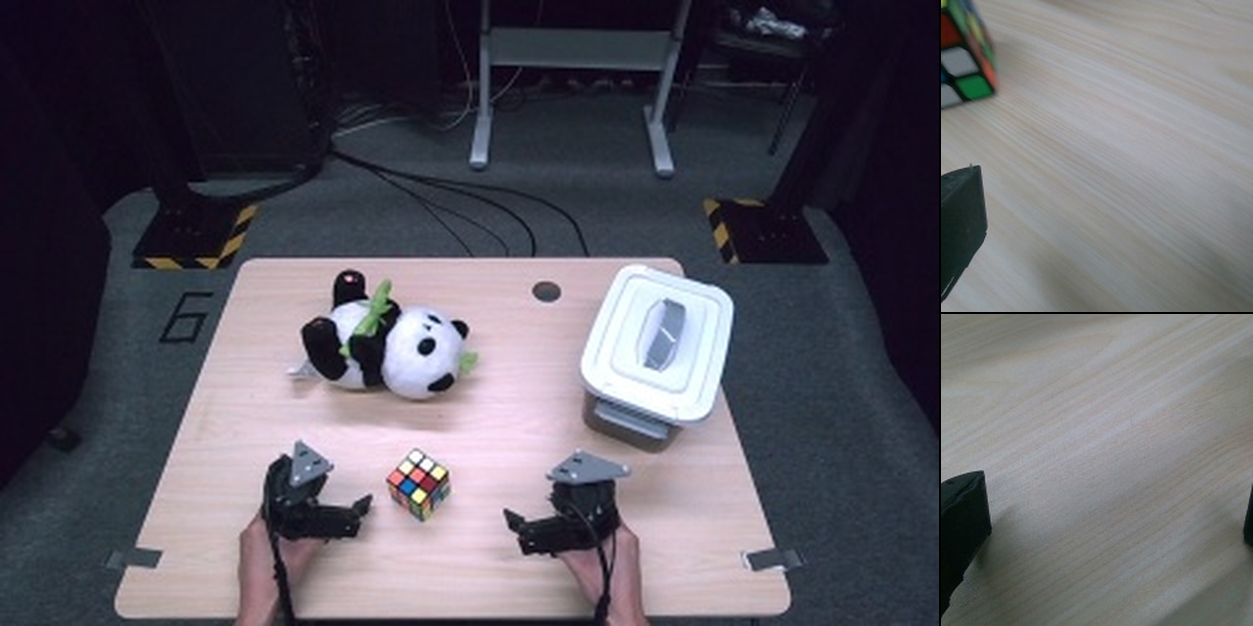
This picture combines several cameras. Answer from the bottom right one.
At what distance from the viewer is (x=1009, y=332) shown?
145 millimetres

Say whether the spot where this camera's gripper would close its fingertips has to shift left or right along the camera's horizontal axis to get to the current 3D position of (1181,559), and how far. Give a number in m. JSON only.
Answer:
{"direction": "right", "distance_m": 0.021}

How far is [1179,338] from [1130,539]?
106mm

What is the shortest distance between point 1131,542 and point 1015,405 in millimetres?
76

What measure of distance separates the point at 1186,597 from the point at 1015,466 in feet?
0.25

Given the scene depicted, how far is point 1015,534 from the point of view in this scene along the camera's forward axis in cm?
9.9

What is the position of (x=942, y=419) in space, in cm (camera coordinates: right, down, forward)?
(-6.7, -2.2, 12.1)

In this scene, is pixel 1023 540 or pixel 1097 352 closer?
pixel 1023 540

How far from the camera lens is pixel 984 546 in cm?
9.7

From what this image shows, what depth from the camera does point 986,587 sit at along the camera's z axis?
0.09m

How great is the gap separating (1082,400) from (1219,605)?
94 mm

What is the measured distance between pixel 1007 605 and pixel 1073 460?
56mm

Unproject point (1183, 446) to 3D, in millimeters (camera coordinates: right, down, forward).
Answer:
(35, -10, 115)

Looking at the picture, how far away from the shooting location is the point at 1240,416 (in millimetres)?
122

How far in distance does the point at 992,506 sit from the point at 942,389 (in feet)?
0.21

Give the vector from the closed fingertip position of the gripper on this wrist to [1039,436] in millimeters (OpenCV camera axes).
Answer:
(-32, -21, 3)

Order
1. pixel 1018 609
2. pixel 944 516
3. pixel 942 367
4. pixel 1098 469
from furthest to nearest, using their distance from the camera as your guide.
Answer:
1. pixel 942 367
2. pixel 1098 469
3. pixel 1018 609
4. pixel 944 516

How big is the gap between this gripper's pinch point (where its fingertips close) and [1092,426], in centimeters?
2.8

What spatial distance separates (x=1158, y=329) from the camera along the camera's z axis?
0.481ft

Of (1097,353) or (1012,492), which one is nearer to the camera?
(1012,492)

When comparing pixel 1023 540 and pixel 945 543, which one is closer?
pixel 945 543

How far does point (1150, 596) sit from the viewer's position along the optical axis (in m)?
0.09

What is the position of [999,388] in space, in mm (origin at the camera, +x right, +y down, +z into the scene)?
(-45, -37, 128)

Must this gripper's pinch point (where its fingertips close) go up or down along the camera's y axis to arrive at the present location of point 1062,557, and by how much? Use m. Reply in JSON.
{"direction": "down", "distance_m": 0.022}

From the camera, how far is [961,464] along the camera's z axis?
0.365ft

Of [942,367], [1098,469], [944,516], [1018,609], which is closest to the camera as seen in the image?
[944,516]

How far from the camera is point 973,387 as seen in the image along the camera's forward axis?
0.423ft
